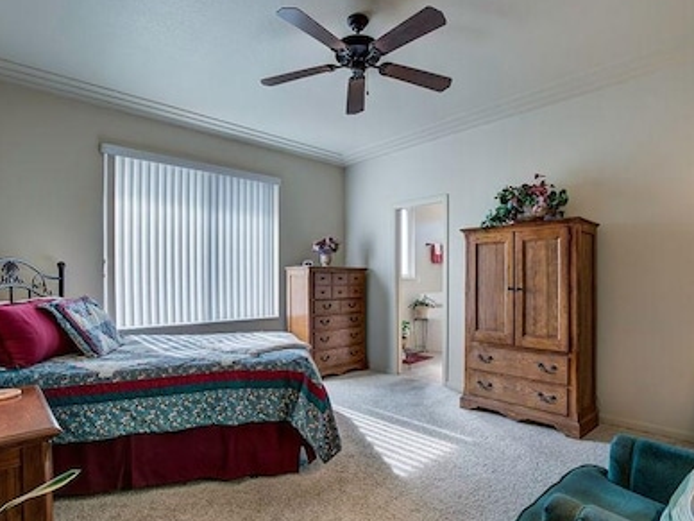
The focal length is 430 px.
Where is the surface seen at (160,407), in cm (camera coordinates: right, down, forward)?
(-112, 89, 261)

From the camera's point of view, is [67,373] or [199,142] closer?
[67,373]

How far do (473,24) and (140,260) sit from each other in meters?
3.56

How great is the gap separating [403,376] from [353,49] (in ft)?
12.6

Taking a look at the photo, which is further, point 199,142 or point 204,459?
point 199,142

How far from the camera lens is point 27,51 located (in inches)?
128

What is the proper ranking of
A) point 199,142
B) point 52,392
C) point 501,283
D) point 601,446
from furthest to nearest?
1. point 199,142
2. point 501,283
3. point 601,446
4. point 52,392

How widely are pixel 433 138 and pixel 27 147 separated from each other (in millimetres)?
3858

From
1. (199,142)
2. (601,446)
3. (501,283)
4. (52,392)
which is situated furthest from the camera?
(199,142)

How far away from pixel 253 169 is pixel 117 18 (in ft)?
7.92

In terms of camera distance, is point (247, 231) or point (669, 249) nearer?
point (669, 249)

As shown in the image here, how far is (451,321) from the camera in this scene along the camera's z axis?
15.3 ft

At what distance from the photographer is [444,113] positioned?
433 cm

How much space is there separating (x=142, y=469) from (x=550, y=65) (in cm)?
400

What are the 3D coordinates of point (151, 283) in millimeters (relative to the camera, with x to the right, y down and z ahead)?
(-1932, 241, 4343)

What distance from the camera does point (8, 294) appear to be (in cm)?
361

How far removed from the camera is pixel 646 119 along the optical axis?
10.9 feet

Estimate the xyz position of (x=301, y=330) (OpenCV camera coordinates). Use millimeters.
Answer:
(-533, 849, 5156)

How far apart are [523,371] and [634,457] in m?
1.98

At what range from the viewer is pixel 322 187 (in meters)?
5.89

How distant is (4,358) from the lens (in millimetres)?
2516

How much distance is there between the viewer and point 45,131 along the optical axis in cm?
380

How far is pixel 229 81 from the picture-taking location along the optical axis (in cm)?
367
